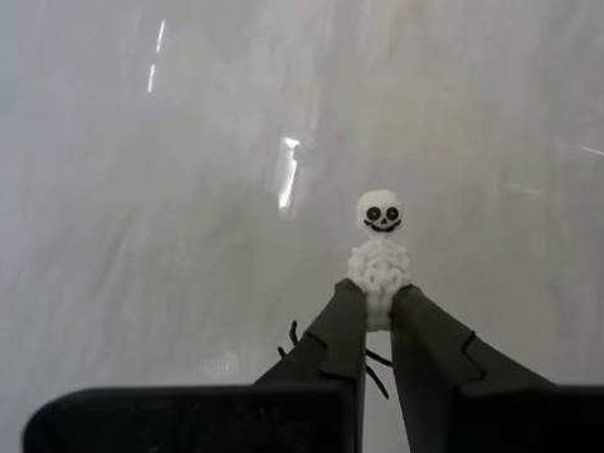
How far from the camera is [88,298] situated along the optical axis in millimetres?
145

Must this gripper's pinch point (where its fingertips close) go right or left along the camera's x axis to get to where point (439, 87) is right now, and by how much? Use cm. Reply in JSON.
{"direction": "right", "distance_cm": 3.7}

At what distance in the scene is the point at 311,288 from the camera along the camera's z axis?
157 millimetres

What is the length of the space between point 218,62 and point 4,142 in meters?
0.074

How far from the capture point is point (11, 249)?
141 millimetres

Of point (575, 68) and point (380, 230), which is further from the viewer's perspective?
point (575, 68)

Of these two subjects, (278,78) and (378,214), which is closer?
(378,214)

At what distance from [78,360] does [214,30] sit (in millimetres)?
124

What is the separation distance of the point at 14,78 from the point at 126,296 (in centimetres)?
7.9

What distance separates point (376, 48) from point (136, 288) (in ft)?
0.418

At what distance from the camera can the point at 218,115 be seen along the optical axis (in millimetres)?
151

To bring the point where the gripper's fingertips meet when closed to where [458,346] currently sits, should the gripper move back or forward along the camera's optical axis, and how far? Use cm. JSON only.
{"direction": "back", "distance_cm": 4.0}

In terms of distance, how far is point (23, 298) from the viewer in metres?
0.141

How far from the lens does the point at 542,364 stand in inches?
6.92

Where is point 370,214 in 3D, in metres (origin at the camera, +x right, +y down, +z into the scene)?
(0.017, -0.003, 0.100)

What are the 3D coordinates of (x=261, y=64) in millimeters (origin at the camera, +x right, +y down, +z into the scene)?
(-15, -60, 153)

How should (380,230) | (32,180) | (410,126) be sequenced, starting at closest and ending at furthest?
(380,230) < (32,180) < (410,126)

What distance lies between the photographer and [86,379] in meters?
0.145

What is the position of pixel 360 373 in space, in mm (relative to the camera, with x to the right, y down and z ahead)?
(9, 23, 63)

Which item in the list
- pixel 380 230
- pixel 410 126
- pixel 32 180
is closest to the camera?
pixel 380 230

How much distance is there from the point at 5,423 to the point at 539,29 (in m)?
0.255

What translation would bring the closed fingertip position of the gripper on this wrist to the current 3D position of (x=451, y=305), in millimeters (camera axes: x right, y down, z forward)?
(43, 13, 59)

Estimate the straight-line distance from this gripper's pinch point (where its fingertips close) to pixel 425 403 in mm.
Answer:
43

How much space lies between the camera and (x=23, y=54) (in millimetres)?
140

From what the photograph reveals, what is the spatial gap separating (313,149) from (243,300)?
63mm

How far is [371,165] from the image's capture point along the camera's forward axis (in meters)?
0.160

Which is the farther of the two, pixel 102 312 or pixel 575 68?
pixel 575 68
